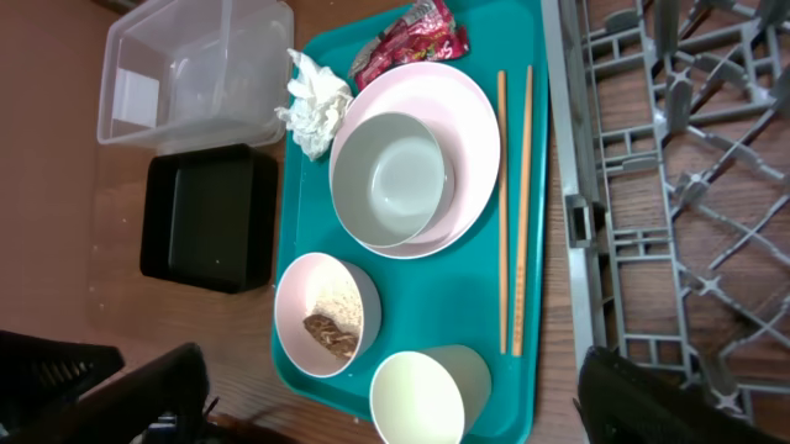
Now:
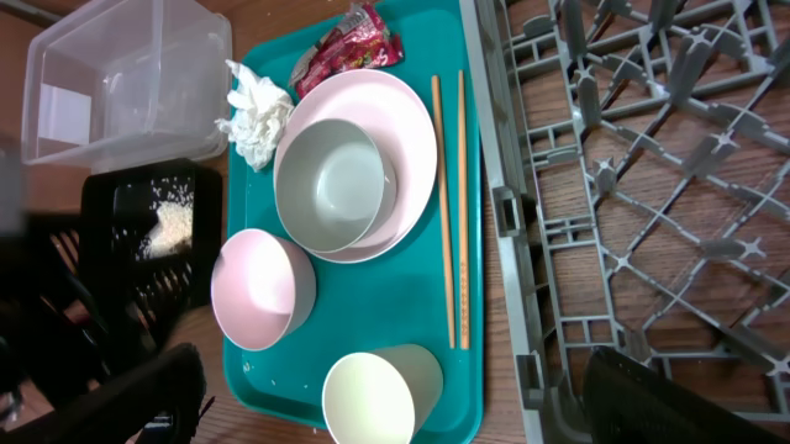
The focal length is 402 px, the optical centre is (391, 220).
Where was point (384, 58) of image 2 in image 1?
[448, 51]
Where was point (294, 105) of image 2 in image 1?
[353, 96]
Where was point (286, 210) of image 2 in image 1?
[342, 202]
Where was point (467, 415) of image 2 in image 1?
[515, 422]
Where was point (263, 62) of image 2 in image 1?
[324, 51]
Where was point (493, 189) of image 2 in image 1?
[565, 196]
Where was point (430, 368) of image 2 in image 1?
[479, 371]
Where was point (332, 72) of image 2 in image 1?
[393, 63]
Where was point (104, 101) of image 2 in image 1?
[170, 86]
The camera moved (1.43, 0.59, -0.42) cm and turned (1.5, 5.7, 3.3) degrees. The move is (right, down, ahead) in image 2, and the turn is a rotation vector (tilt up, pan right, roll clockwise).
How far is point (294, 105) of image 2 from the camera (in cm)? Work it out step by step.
Match in image 1: (353, 96)
Lens distortion: small
Corrected for the turn = (353, 96) rotated by (-1.5, -5.7, -3.3) degrees = (306, 109)
Shift in x = 306 - 294 = 12 px
Pixels from centre = 306 - 391 = -85 px
Depth = (focal length * move right - pixels from centre * move ahead) / shift = (402 * 1.43 - (-85) * (-0.42)) / 12 = (574.86 - 35.7) / 12 = 539.16 / 12 = 44.9 cm
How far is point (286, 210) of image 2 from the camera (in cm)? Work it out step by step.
Match in image 1: (342, 202)
Lens distortion: small
Corrected for the turn = (342, 202) rotated by (-1.5, -5.7, -3.3) degrees = (300, 216)
Shift in x = 300 - 286 = 14 px
Pixels from centre = 300 - 391 = -91 px
Depth = (focal length * move right - pixels from centre * move ahead) / shift = (402 * 1.43 - (-91) * (-0.42)) / 14 = (574.86 - 38.22) / 14 = 536.64 / 14 = 38.3 cm
